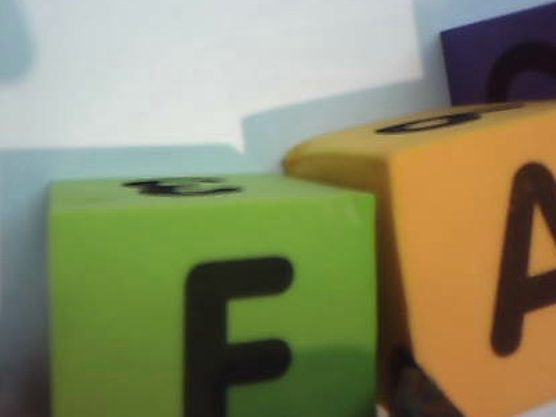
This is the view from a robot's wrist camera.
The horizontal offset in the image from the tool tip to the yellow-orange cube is 5 centimeters to the right.
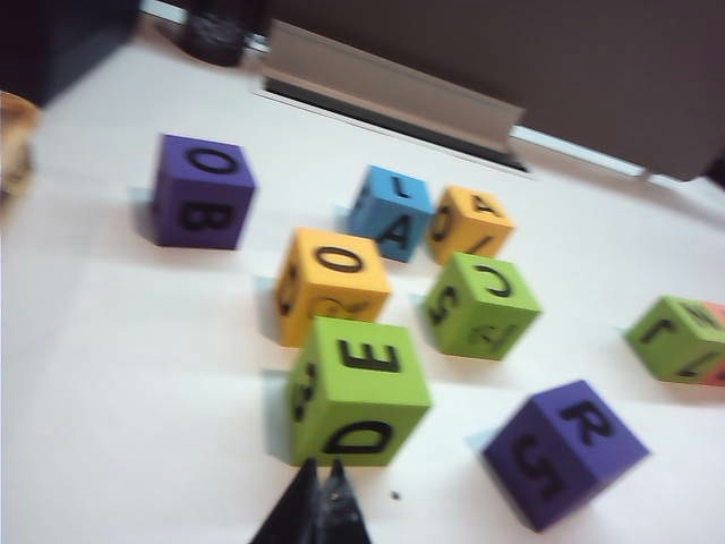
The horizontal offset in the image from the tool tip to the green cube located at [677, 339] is 25 centimeters to the right.
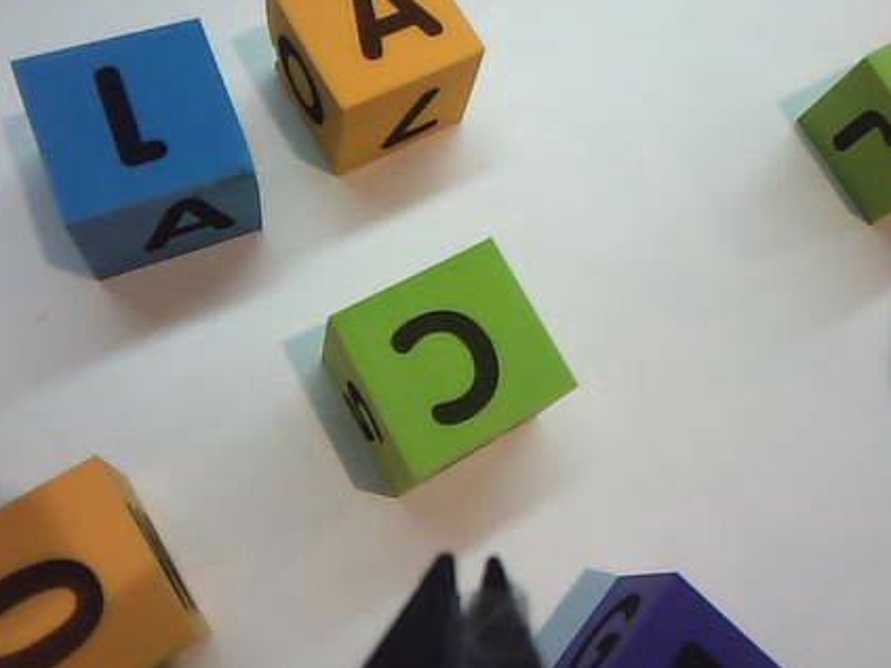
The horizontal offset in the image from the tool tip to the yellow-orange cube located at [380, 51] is 5 centimeters to the left.
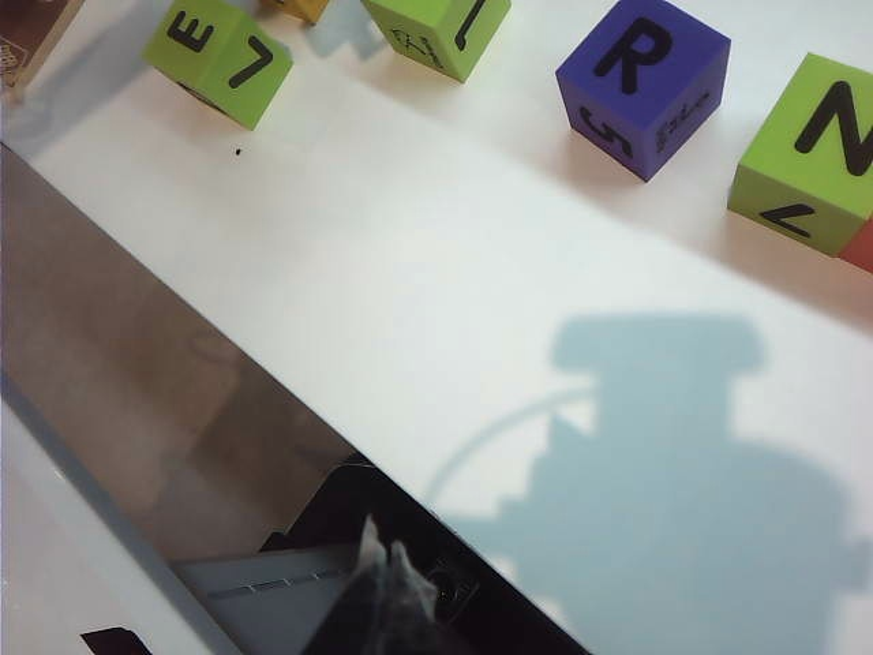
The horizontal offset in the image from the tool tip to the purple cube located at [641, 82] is 9 centimeters to the right.
